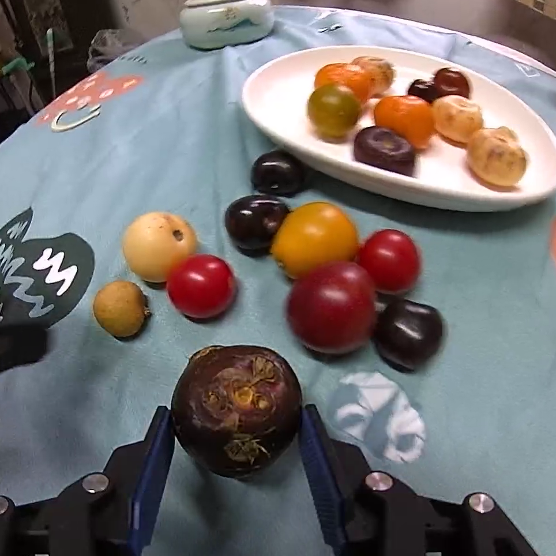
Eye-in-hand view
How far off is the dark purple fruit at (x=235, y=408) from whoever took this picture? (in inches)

roughly 4.2 inches

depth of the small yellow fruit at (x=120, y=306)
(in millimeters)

roughly 161 millimeters

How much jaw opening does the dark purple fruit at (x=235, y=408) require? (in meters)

roughly 0.042 meters

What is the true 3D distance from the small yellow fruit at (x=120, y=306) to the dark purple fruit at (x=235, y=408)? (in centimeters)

roughly 8.4 centimeters

